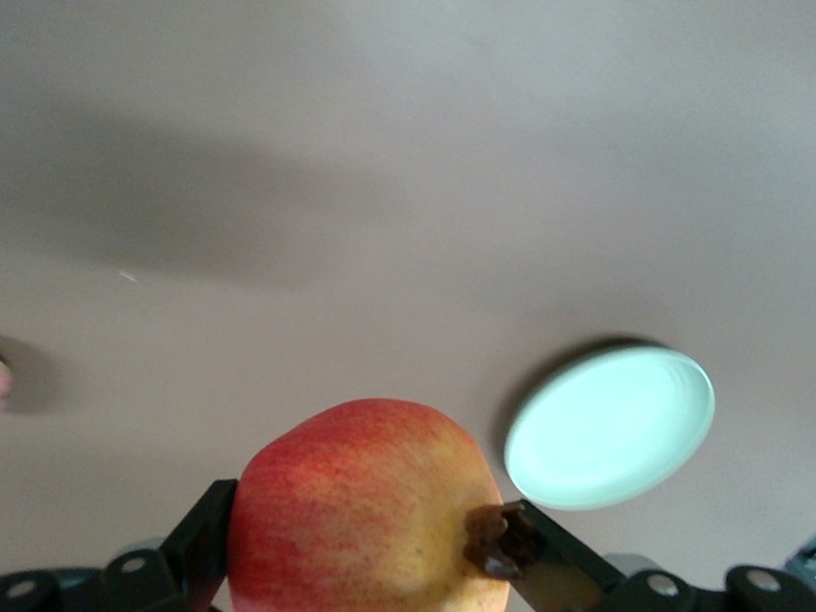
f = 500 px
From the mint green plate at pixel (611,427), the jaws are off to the left as seen in the photo.
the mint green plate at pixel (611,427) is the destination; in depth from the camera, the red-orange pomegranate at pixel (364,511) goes farther
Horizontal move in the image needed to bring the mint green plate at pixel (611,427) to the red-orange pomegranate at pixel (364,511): left.
